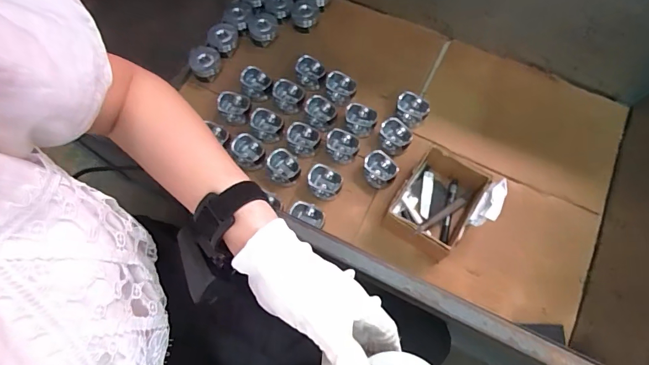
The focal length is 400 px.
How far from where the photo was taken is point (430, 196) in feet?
2.982

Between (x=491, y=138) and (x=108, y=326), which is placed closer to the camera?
(x=108, y=326)

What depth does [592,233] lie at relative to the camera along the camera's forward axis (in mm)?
893

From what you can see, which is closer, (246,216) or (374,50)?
(246,216)

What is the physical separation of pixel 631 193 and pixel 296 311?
90.4cm

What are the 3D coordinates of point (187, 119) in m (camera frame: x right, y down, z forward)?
(-0.122, -0.056, 0.358)

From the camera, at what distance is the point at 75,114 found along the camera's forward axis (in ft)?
0.831

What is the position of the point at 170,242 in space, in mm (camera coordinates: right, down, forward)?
(-190, 74, 500)

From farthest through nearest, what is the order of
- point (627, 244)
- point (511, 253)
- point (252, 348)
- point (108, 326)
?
1. point (511, 253)
2. point (627, 244)
3. point (252, 348)
4. point (108, 326)

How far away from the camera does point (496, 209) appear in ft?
2.599

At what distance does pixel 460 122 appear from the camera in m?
0.993

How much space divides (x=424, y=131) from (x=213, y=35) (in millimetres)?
577

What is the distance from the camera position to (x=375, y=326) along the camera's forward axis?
303 mm

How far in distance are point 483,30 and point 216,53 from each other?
0.673 meters

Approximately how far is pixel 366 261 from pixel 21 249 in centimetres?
29.2

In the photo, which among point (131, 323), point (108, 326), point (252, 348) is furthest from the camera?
point (252, 348)

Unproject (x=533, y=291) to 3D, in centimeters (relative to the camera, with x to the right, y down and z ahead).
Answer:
(45.2, 23.6, 87.4)

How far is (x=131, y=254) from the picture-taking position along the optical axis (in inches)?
12.95

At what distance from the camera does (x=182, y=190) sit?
13.43 inches

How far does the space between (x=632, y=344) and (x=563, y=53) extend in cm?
66.2

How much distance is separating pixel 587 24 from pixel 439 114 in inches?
13.98

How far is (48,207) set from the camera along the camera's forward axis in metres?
0.247

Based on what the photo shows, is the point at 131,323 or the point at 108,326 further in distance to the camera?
the point at 131,323
